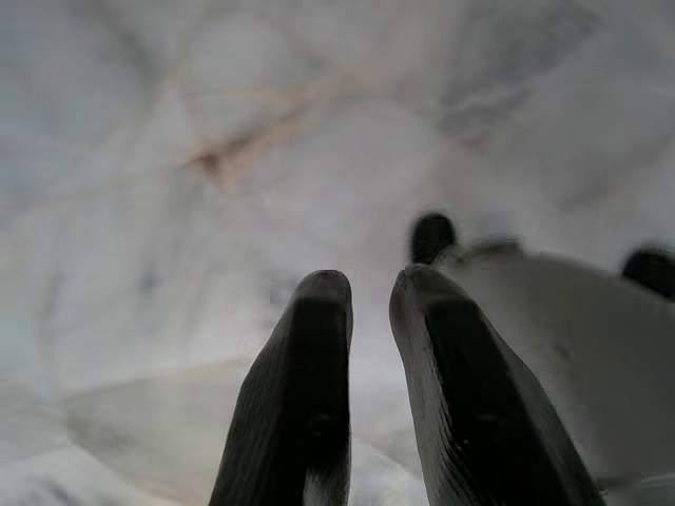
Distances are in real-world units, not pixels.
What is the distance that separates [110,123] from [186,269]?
1.039 feet

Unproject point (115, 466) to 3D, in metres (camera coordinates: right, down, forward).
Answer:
(-0.435, 0.410, 0.820)

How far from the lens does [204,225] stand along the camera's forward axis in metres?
0.707

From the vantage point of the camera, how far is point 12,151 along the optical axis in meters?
0.819

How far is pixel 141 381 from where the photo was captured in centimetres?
78.9

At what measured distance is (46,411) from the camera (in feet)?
2.722

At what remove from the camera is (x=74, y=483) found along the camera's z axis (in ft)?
2.740

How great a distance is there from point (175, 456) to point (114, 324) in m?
0.273

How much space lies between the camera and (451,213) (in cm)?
64.7

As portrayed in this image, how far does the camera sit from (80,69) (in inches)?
31.66

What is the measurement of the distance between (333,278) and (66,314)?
892mm

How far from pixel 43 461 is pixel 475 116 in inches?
40.00

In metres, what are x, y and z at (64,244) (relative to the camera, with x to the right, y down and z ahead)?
(-0.521, -0.019, 0.802)

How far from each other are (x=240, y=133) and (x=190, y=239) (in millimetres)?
197

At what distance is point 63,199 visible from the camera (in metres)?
0.802

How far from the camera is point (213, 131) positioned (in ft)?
2.275

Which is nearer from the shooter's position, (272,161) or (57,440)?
(272,161)

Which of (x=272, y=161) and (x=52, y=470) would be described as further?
(x=52, y=470)

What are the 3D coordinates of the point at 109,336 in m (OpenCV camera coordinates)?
(-0.433, 0.155, 0.794)

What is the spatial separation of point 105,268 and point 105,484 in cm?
42.5

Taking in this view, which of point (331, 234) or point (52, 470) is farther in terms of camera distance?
point (52, 470)
